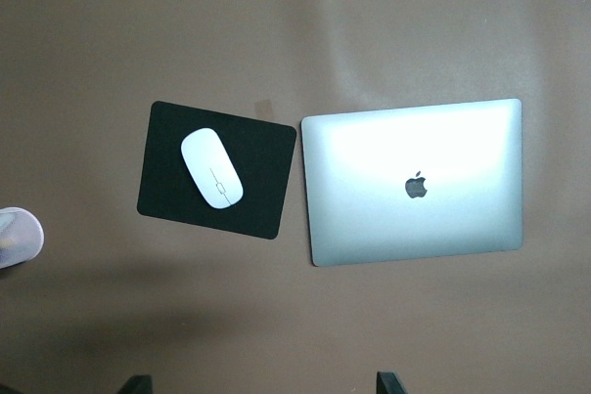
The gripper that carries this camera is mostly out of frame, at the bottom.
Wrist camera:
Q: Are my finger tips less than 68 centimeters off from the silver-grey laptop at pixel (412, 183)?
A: yes
